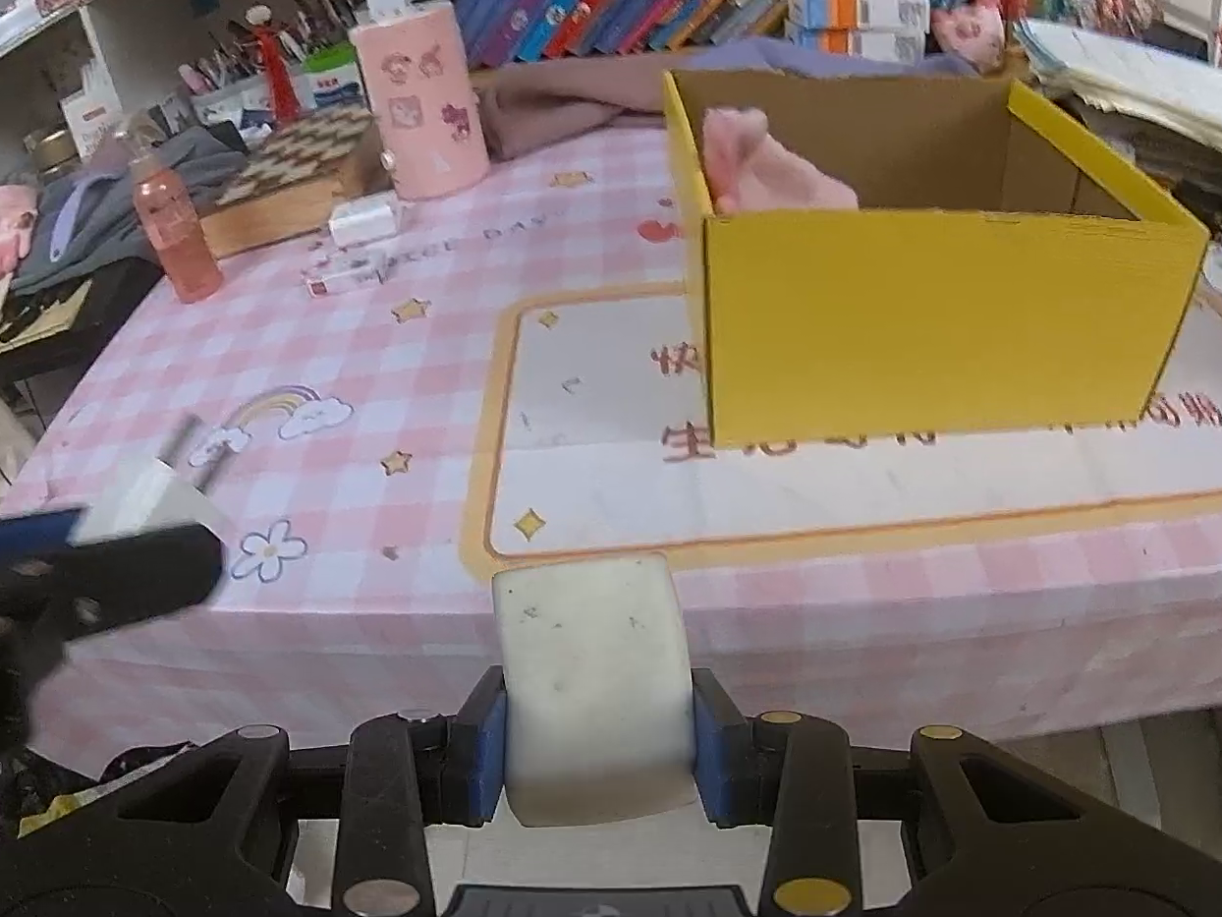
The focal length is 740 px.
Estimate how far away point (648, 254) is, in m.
0.462
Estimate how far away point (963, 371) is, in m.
0.295
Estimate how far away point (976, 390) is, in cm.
30.2
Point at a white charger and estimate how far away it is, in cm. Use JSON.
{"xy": [164, 496], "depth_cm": 13.7}
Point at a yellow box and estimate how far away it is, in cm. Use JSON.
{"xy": [945, 310], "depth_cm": 27.0}
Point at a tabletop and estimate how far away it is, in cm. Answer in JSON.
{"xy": [916, 585], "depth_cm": 27.4}
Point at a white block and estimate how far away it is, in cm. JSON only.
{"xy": [588, 683], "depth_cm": 13.4}
